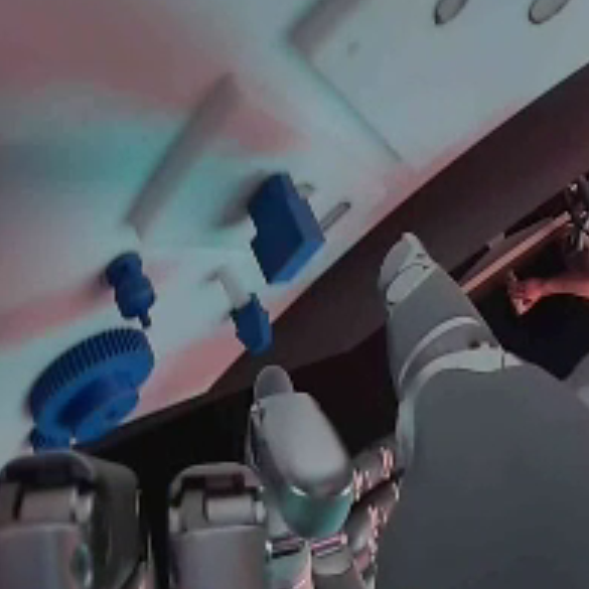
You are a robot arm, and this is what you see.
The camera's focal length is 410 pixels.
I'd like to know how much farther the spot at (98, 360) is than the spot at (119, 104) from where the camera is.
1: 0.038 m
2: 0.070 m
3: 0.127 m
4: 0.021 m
2
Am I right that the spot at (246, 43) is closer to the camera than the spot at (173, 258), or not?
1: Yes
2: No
1
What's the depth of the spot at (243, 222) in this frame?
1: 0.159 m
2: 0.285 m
1
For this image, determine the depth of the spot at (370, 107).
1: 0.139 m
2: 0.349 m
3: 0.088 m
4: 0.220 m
1
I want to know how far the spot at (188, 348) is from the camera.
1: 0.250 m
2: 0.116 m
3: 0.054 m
1
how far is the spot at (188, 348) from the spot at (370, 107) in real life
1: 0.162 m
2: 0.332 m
1
